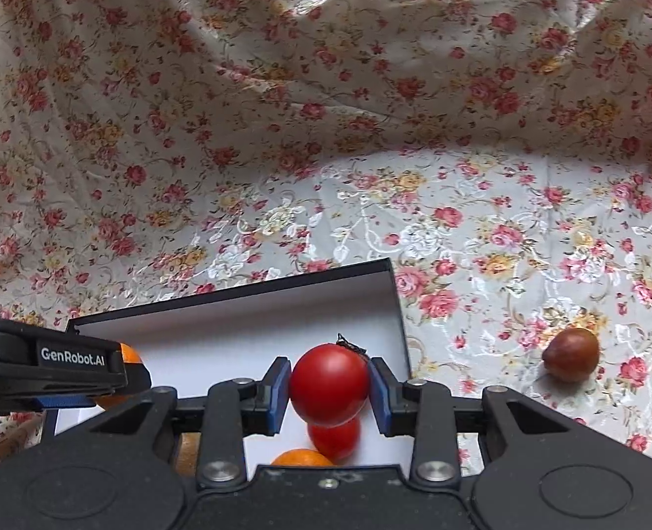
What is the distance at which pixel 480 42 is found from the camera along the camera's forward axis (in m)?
0.286

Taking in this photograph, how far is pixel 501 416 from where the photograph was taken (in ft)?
0.236

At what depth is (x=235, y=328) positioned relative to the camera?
0.291 m

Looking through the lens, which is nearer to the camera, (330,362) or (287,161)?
(330,362)

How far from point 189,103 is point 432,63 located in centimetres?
26.7

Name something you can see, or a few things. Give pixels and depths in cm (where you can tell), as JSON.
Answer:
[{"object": "black box", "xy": [392, 299]}, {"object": "orange", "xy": [301, 458], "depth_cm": 18.9}, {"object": "red tomato", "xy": [329, 384], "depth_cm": 11.8}, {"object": "brownish fruit", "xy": [571, 354], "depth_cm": 18.2}, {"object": "floral cloth", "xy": [493, 248], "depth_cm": 27.3}]

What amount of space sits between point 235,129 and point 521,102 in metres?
0.312

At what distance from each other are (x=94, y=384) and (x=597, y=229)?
0.364 meters

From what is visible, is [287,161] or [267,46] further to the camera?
[287,161]

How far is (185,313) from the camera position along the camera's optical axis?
0.946 ft

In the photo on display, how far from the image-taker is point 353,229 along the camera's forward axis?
0.327 m

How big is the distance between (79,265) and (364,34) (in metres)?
0.420

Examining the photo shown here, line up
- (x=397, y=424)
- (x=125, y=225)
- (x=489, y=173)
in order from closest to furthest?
(x=397, y=424), (x=489, y=173), (x=125, y=225)

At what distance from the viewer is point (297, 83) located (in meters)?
0.361

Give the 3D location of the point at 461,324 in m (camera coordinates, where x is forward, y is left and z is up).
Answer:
(0.245, -0.096, -0.042)

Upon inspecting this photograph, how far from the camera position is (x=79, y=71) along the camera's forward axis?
0.309 metres

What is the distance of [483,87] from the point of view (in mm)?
310

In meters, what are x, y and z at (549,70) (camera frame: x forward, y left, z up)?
(0.266, -0.211, 0.188)
